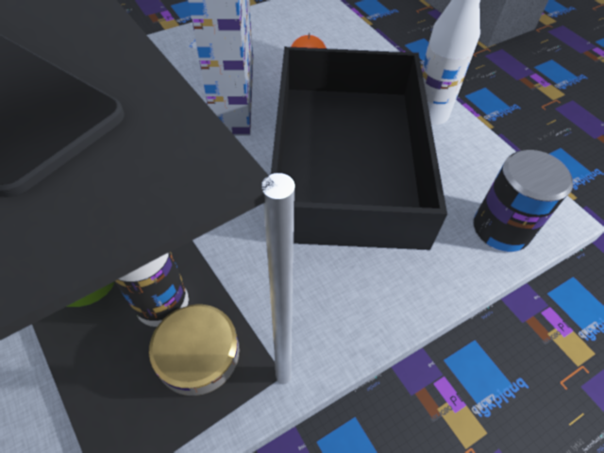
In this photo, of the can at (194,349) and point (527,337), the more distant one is point (527,337).
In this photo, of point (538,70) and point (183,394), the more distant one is point (538,70).
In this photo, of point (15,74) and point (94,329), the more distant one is point (94,329).
